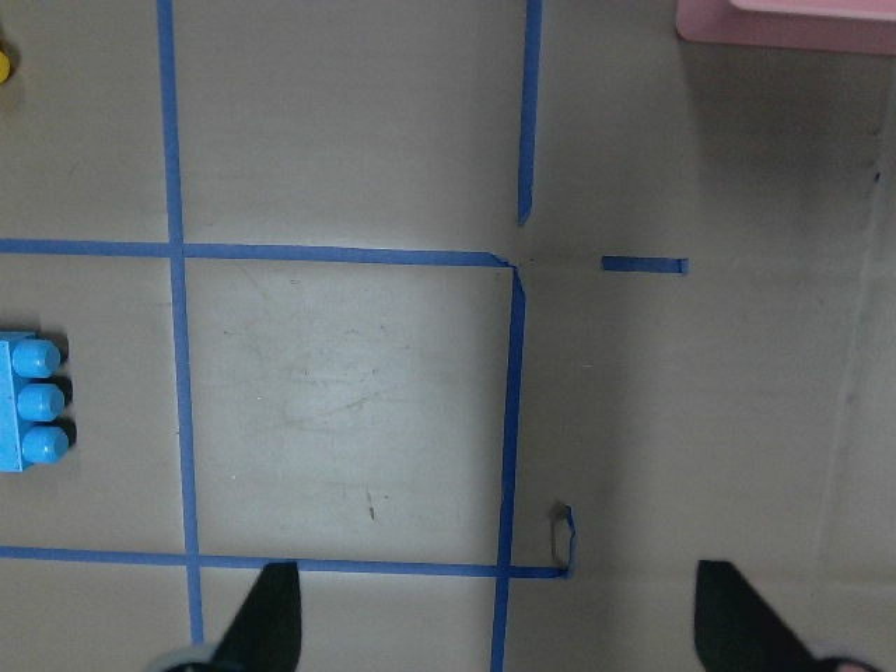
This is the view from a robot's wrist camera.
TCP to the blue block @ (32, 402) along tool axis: 29 cm
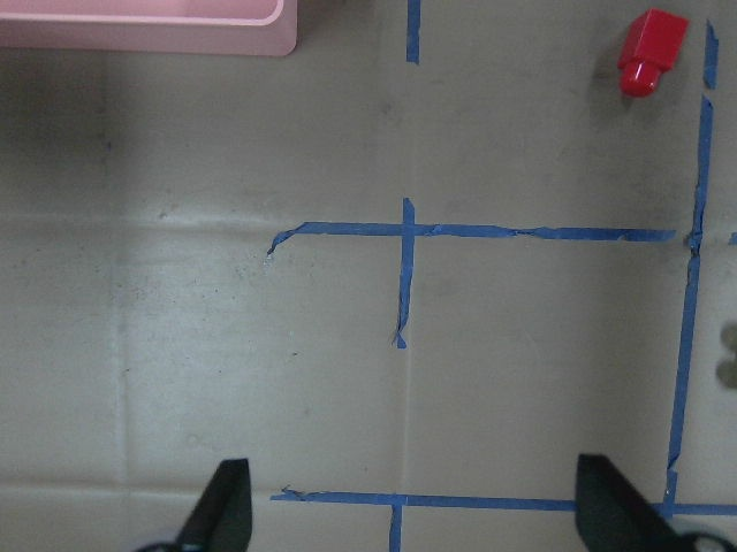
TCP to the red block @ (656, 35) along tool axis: 26 cm
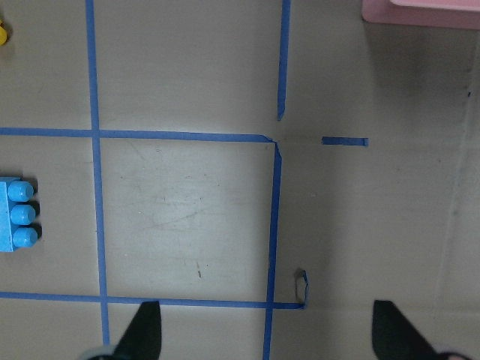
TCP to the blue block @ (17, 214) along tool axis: 29 cm
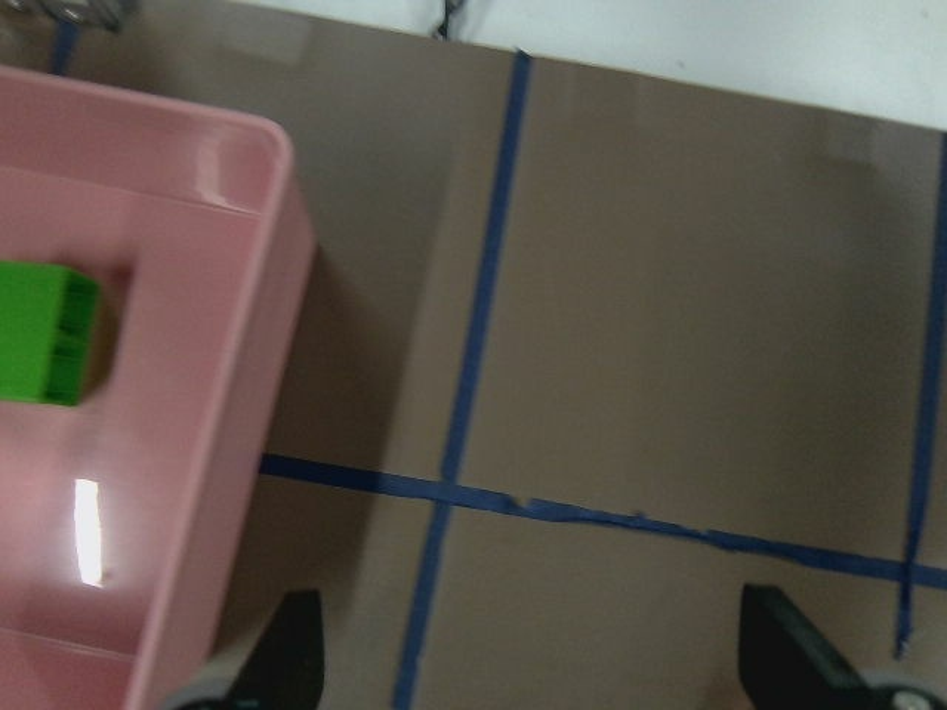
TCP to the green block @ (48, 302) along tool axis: 16 cm
